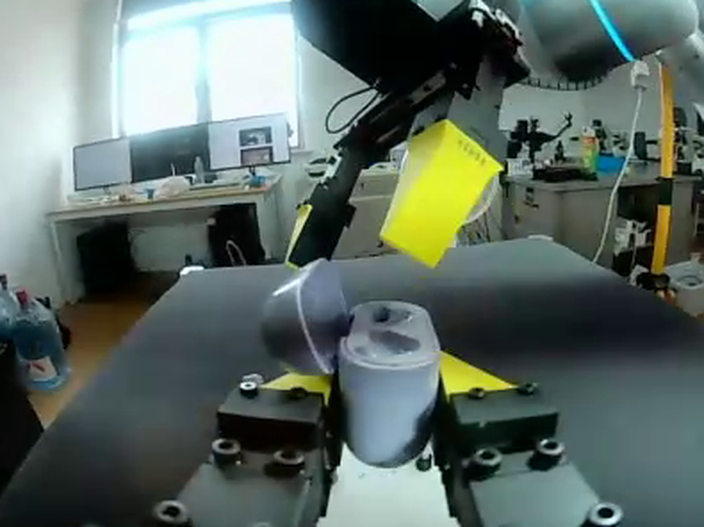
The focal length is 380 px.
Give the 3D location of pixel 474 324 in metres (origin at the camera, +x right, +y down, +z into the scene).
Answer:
(0.134, 0.071, 0.397)

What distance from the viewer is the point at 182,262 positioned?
2.75 meters

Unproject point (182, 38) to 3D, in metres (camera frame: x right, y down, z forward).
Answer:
(-1.399, -1.714, 2.362)

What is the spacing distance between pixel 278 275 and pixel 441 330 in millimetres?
311

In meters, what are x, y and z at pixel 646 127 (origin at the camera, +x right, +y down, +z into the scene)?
(2.452, -1.064, 2.268)

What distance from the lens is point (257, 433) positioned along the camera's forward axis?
0.257 feet

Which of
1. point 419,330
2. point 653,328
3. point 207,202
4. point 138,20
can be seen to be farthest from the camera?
point 138,20

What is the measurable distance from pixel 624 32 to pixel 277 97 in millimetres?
2705

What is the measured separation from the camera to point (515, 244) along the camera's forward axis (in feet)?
2.13

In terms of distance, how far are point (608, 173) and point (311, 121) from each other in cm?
201.5

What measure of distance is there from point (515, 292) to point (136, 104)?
10.285 feet

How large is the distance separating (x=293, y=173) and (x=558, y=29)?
250.8cm

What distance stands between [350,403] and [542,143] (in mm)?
1935

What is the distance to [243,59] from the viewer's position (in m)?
2.46

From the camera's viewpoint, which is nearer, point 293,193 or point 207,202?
point 207,202

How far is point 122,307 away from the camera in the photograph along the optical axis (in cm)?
226.3

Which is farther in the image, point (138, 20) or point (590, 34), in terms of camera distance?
point (138, 20)

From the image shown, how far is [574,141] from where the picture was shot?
2.27 m

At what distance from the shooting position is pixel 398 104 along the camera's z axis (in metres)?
0.18

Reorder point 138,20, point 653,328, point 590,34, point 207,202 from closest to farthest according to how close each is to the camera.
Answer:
1. point 590,34
2. point 653,328
3. point 207,202
4. point 138,20

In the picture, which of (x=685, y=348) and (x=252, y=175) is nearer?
(x=685, y=348)

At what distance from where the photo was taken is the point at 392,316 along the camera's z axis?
10.7cm

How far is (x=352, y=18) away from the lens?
16.0 centimetres
